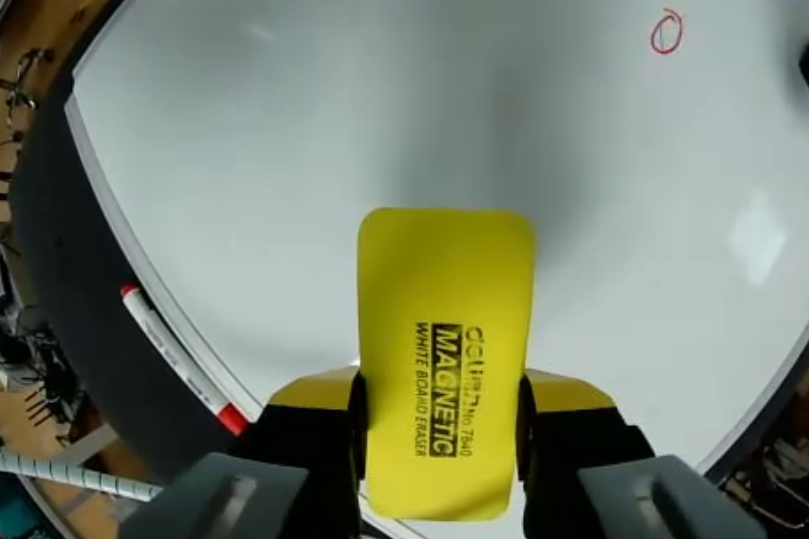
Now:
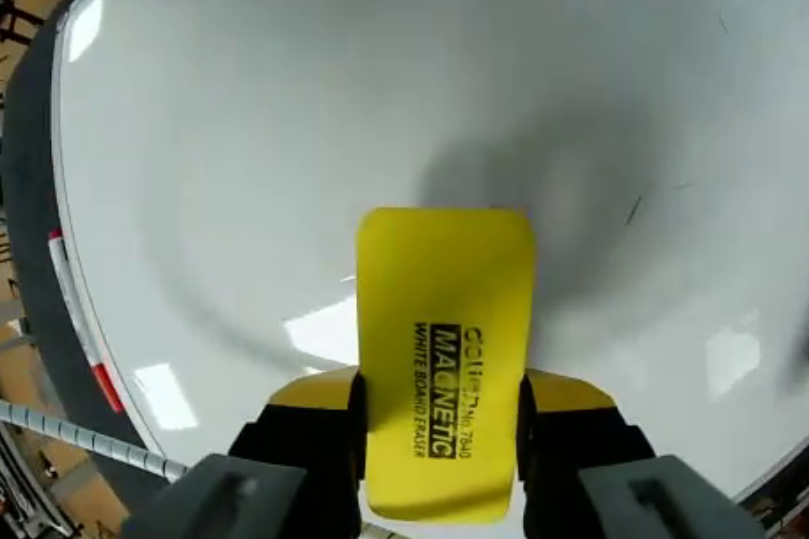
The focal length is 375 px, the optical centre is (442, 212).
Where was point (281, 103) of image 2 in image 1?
[382, 39]
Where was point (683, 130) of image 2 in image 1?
out of view
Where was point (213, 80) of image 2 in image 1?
[301, 46]
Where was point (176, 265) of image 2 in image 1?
[315, 222]
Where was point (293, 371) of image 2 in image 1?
hidden
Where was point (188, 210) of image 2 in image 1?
[315, 161]
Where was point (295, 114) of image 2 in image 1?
[399, 43]
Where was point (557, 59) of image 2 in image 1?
out of view
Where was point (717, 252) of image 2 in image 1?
[725, 57]
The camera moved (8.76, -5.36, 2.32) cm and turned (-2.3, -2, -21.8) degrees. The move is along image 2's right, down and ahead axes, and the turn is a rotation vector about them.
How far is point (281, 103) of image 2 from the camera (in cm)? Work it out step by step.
Same point in image 1: (382, 39)
Lens distortion: too large to triangulate
Estimated depth ≈ 15.9 cm
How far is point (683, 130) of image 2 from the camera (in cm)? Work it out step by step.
Same point in image 1: out of view, so can't triangulate
Estimated depth ≈ 15.3 cm
